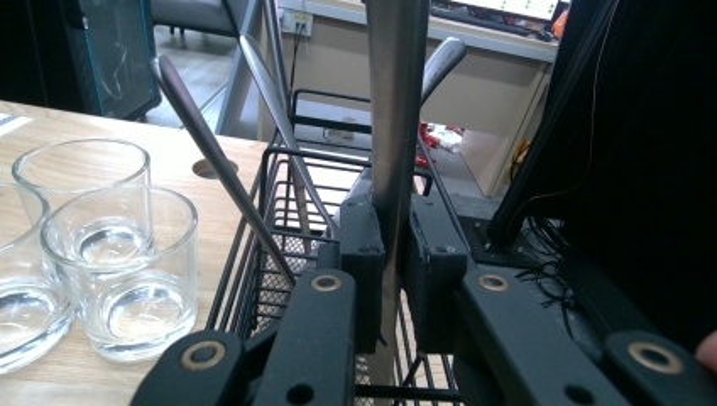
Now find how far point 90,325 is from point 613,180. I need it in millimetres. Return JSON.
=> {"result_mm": 1348}
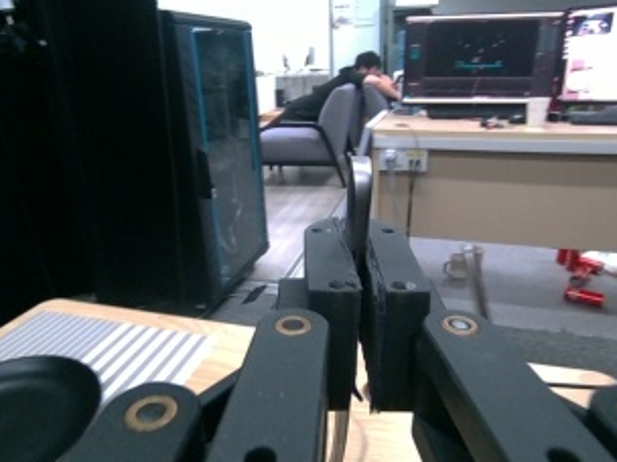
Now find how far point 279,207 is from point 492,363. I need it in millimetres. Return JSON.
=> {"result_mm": 3063}
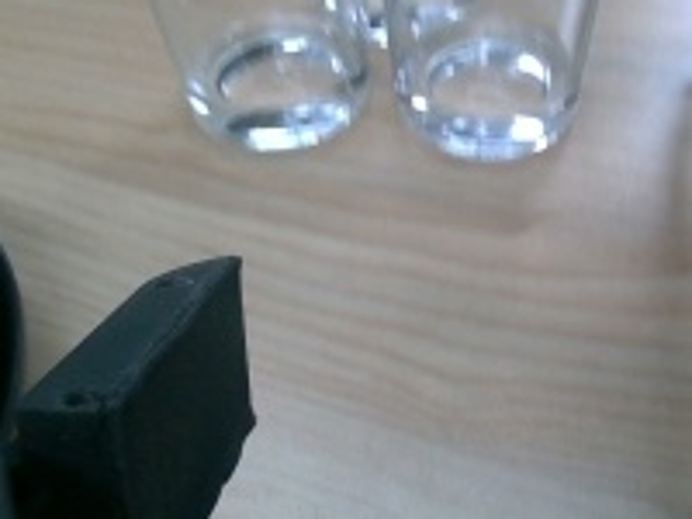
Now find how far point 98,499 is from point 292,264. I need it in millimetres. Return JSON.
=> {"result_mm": 154}
